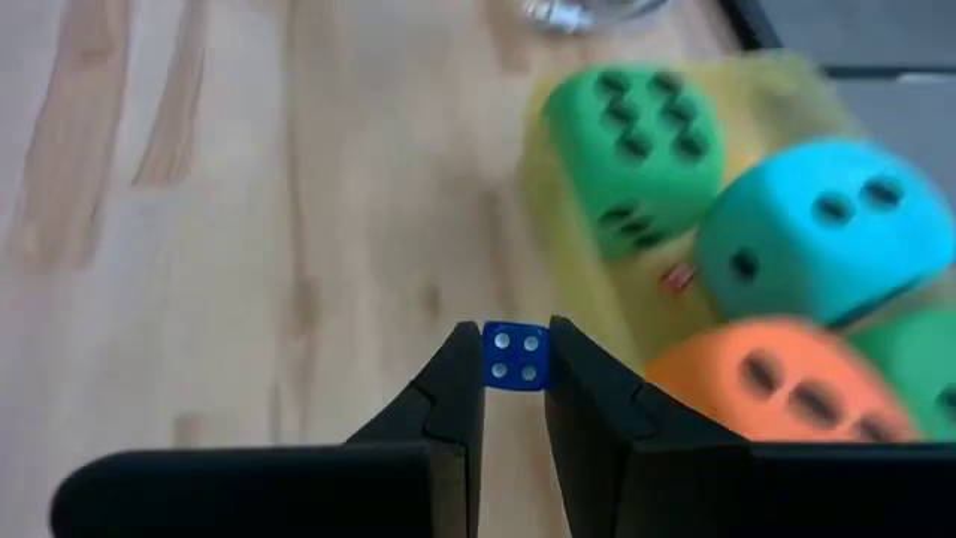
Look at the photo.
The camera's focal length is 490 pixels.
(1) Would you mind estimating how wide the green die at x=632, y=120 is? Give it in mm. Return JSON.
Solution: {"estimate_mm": 80}
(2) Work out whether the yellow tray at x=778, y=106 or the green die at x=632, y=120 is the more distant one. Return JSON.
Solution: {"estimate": "yellow tray"}
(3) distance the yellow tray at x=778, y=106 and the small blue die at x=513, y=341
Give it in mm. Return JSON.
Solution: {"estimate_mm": 296}
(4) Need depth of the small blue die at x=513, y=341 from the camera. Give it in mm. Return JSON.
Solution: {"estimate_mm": 102}
